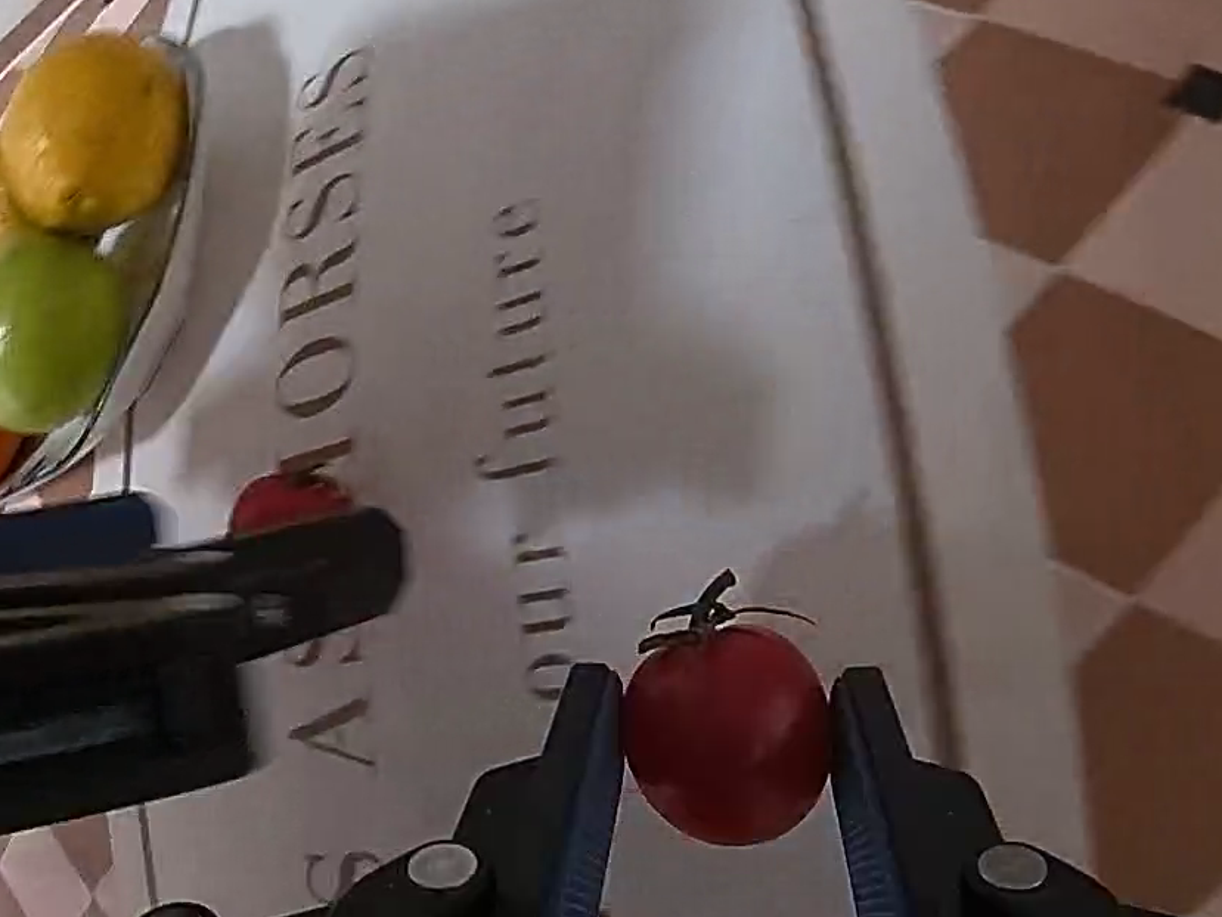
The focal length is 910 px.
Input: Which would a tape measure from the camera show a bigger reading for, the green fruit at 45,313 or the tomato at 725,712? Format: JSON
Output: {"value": "the green fruit"}
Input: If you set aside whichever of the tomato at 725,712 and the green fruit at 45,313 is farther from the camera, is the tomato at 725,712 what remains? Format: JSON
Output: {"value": "yes"}
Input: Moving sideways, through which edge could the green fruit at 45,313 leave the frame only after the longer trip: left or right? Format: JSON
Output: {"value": "right"}
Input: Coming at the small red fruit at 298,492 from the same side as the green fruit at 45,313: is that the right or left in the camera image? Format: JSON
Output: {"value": "left"}
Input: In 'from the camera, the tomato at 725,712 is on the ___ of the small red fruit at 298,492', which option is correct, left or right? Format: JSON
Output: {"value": "right"}
